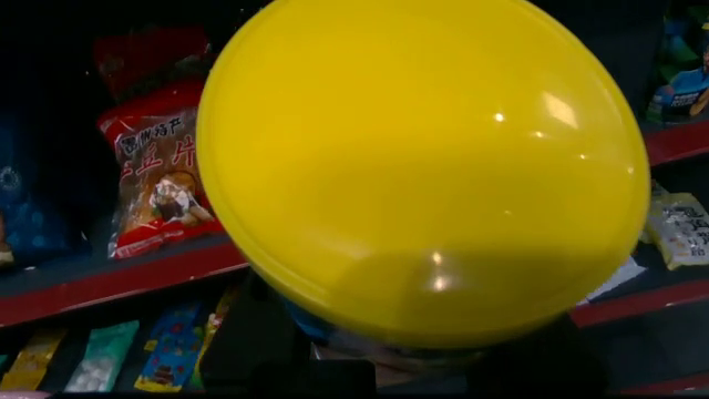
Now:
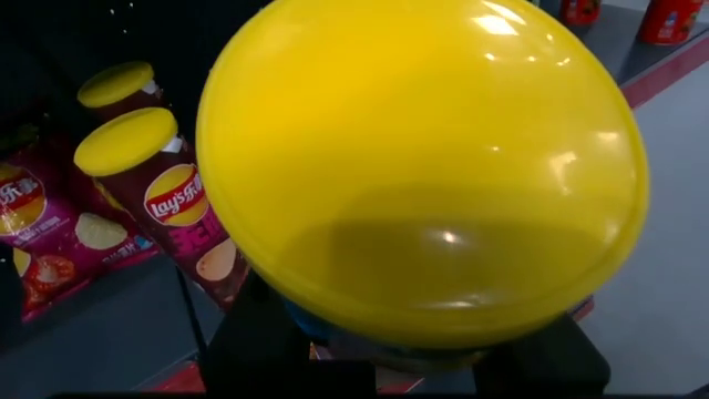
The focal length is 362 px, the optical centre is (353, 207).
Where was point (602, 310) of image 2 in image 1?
out of view
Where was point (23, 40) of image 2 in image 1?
out of view
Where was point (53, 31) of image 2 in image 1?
out of view
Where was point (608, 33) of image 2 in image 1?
out of view
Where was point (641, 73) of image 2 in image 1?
out of view
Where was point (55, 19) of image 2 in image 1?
out of view
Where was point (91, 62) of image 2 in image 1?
out of view
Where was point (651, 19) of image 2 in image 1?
out of view
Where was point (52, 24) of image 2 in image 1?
out of view
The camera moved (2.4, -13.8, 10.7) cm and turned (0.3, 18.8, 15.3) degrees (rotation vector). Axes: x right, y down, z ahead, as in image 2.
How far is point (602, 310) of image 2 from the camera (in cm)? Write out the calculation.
In image 1: out of view, so can't triangulate
Depth ≈ 116.1 cm
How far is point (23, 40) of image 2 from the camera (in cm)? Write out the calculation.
In image 1: out of view, so can't triangulate
Depth ≈ 39.4 cm
